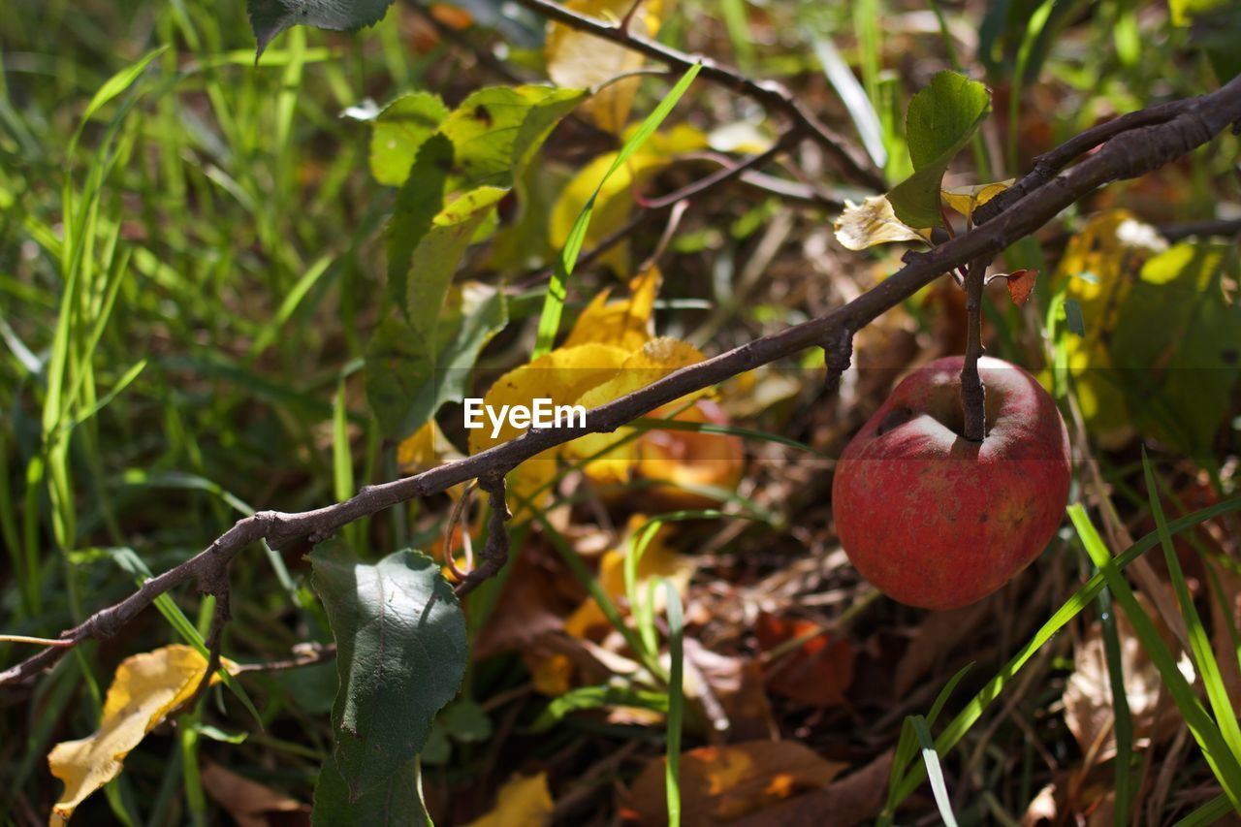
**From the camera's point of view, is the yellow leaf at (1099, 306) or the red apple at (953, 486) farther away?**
the yellow leaf

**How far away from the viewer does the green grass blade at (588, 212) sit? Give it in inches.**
around 20.4 inches

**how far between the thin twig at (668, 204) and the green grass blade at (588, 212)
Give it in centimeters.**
around 9.1 centimeters

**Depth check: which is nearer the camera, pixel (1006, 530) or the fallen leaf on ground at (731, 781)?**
pixel (1006, 530)

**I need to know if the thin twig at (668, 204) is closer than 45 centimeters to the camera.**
no

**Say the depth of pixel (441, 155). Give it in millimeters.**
around 532 millimeters

